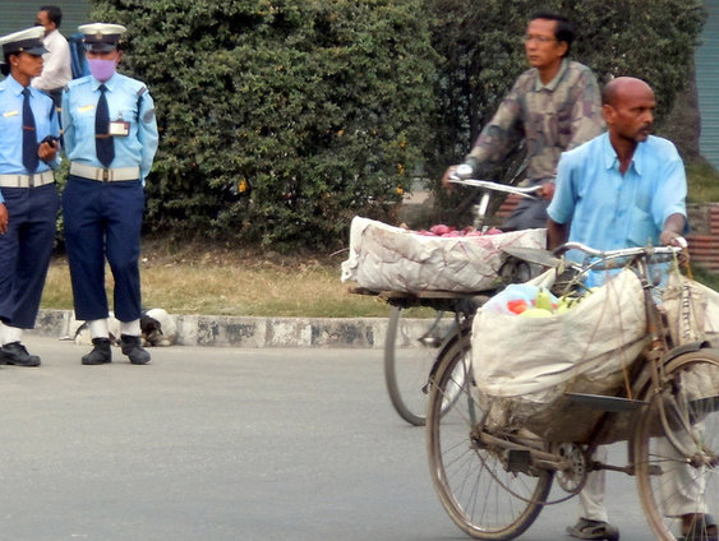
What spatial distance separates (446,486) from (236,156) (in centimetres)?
1297

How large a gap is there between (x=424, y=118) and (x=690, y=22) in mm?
2683

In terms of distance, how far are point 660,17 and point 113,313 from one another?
6.75 m

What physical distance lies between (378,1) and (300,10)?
0.71 metres

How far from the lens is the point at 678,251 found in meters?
10.1

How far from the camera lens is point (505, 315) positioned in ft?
32.5

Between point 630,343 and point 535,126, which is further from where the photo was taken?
point 535,126

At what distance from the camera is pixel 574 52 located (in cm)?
2589

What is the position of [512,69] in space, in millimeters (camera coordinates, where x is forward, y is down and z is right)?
(25807, -1591, 1212)

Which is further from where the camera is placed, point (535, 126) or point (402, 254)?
point (535, 126)

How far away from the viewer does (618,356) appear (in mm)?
9933

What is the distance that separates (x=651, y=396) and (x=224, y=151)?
1465 cm

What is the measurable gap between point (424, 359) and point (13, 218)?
169 inches

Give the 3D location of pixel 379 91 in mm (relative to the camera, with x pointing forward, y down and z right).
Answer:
(24583, -1352, 154)

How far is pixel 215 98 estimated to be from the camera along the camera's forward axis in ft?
80.0

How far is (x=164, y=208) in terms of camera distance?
83.3ft

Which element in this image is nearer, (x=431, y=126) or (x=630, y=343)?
(x=630, y=343)

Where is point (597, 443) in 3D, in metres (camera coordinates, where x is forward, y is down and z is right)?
(10.32, 0.55, 0.75)

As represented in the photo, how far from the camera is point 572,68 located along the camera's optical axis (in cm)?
1437

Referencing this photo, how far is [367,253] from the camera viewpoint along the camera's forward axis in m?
11.9

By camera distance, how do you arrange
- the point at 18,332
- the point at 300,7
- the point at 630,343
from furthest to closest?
the point at 300,7, the point at 18,332, the point at 630,343

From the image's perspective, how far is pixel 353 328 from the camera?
69.4 ft

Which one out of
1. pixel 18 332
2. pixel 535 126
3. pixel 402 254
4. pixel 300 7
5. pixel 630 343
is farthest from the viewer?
pixel 300 7
